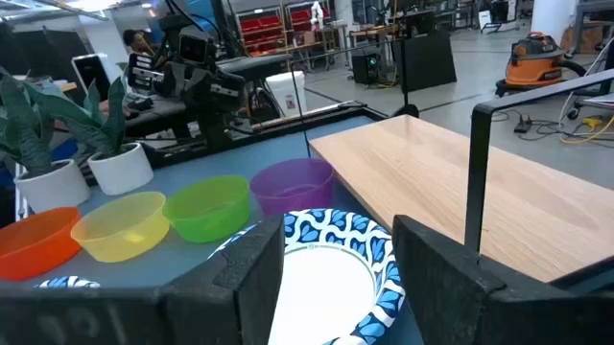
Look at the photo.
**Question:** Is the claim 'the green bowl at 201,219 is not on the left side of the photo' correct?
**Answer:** no

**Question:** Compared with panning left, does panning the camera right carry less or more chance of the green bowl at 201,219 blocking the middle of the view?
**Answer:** less

